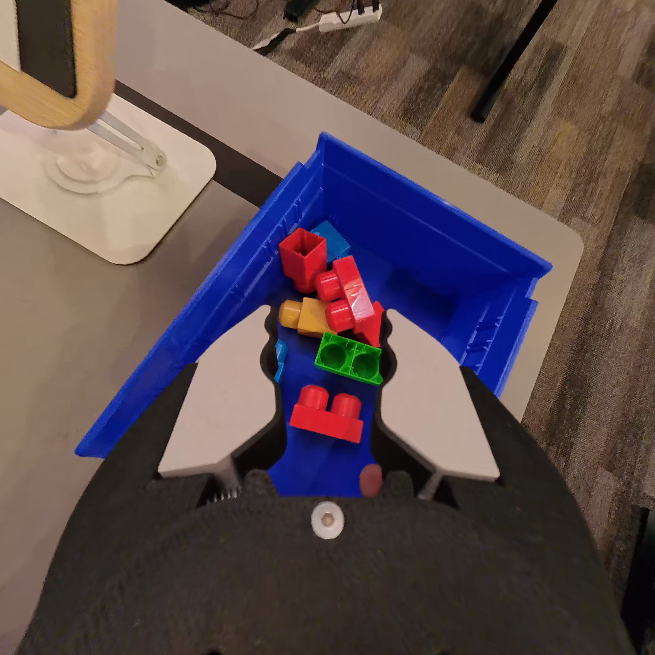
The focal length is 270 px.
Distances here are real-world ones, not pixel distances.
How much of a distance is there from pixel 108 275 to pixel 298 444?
0.26 metres

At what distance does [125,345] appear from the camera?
0.887 ft

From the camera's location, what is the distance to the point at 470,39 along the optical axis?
1462 millimetres

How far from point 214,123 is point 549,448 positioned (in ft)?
4.65

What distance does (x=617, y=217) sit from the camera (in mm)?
1316

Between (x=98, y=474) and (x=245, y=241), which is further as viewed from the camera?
(x=245, y=241)

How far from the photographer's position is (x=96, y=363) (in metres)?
0.26

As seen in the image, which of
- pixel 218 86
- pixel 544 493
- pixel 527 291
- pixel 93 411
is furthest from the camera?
pixel 218 86

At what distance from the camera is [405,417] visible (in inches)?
2.93

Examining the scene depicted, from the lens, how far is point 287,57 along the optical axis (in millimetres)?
1315

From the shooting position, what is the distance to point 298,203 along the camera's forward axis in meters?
0.24

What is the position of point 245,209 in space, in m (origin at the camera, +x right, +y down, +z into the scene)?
(-0.094, -0.134, 0.312)

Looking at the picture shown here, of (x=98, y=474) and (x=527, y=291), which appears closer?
(x=98, y=474)

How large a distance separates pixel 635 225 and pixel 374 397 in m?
1.85

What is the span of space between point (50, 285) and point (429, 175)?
43.7 centimetres

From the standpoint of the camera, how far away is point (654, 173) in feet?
4.57

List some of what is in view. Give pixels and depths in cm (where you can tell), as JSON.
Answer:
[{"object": "grey table", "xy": [71, 319], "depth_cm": 27.1}, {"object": "upturned green block", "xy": [349, 361], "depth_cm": 24.7}, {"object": "red two-stud block", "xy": [328, 418], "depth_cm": 23.6}, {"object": "light blue block", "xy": [331, 237]}, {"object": "blue bin", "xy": [425, 219], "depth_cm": 23.7}, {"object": "yellow block", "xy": [305, 317], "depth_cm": 25.9}]

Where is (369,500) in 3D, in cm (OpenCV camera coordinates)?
(0.8, 3.4, 5.4)
